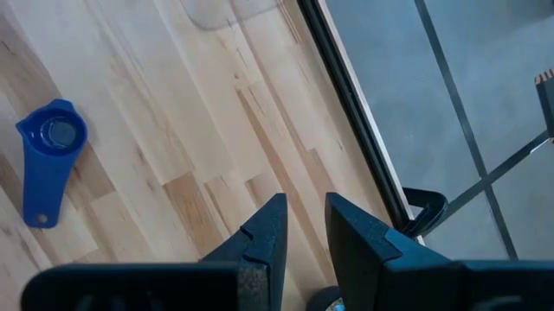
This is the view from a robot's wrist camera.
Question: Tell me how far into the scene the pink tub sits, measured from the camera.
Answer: I don't see any pink tub in this image.

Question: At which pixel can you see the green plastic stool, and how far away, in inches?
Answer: I don't see any green plastic stool in this image.

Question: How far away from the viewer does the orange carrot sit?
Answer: I don't see an orange carrot.

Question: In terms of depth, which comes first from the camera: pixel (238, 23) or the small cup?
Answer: the small cup

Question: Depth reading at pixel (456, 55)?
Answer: ~68.6 inches

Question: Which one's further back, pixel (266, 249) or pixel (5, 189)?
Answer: pixel (5, 189)

